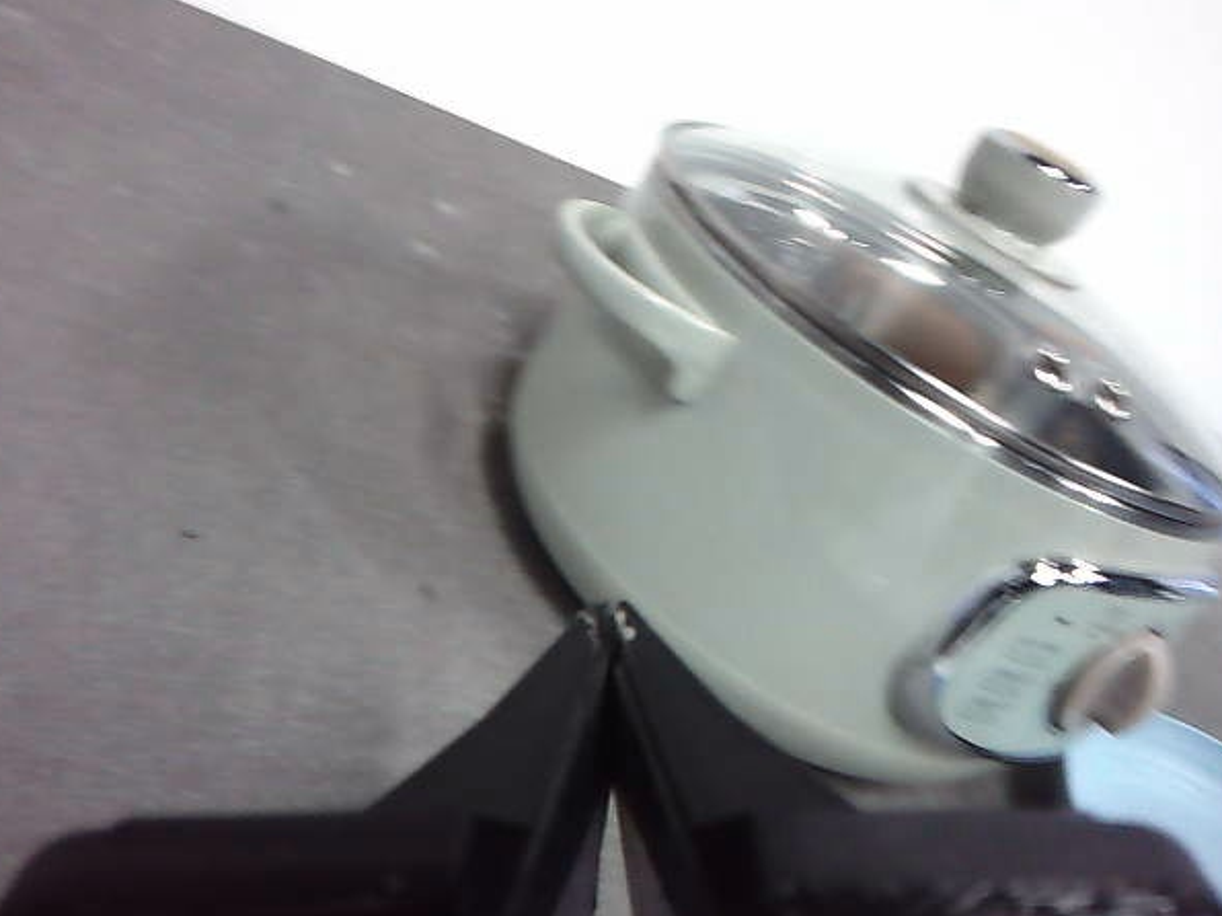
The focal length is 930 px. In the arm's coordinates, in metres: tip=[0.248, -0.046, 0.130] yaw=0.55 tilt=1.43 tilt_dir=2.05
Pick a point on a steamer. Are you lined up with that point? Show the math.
Steamer: at (802, 549)
Going straight down, the gripper lands: below the picture
Offset right in the picture ≈ 0.076 m
Offset up in the picture ≈ 0.108 m
Picture right, in the arm's axes = (cos(yaw), sin(yaw)) = (cos(0.55), sin(0.55)) = (0.853, 0.523)
Picture up, in the arm's axes = (-sin(yaw), cos(yaw)) = (-0.523, 0.853)
Move = offset right × picture right + offset up × picture up = 0.076 × (0.853, 0.523) + 0.108 × (-0.523, 0.853) = (0.008, 0.132) m
New position = tip + move = (0.248, -0.046) + (0.008, 0.132) = (0.256, 0.086) m
Length of the move = √(0.008² + 0.132²) = 0.132 m
Lined up (within 0.02 m)? 0.132 ≥ 0.02, so no
